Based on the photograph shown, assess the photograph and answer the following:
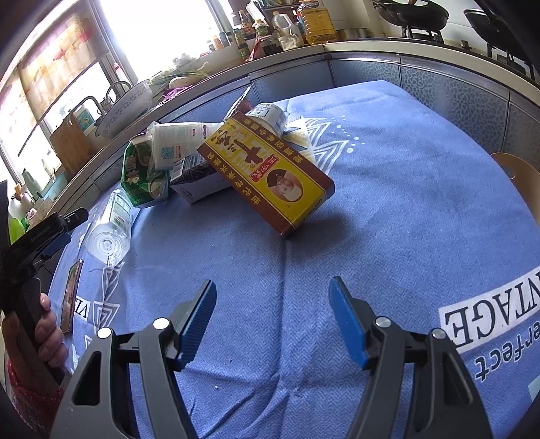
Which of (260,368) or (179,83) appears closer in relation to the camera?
(260,368)

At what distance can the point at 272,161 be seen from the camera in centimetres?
16.2

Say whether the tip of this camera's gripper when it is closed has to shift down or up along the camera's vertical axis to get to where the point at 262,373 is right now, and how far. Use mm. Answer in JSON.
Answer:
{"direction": "down", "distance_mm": 57}

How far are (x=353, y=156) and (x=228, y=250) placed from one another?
0.158m

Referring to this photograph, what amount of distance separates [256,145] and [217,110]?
0.657 m

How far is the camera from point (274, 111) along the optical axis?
0.229m

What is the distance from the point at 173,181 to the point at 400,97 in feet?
1.225

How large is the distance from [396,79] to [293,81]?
417 millimetres

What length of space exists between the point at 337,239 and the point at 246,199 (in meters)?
0.077

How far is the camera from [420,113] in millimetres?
201

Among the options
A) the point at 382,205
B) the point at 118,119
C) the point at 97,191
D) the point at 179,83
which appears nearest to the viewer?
the point at 382,205

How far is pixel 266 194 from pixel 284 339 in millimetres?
107

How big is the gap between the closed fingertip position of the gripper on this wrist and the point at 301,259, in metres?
0.037

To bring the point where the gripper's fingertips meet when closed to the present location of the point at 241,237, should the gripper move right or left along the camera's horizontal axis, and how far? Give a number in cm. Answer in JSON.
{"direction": "left", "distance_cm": 2.9}

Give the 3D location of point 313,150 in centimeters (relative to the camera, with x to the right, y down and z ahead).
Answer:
(4.8, -9.3, 22.6)

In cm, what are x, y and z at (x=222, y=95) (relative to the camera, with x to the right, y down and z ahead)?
(-18.6, -50.4, 63.8)

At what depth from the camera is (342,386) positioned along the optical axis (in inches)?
3.68

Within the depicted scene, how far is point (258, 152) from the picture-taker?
0.545 ft

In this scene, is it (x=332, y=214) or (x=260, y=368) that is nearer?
(x=260, y=368)

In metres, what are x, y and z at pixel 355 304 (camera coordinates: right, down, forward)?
(0.038, 0.034, 0.086)

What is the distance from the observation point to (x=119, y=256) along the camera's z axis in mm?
227

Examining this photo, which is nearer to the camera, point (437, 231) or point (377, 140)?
point (437, 231)

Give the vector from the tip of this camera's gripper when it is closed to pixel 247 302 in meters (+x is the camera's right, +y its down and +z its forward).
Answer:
(-0.019, 0.018, 0.020)

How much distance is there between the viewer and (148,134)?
0.739ft

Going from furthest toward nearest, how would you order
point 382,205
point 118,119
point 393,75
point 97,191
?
point 97,191
point 118,119
point 393,75
point 382,205

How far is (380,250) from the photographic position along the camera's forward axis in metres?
0.136

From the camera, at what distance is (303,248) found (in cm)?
16.1
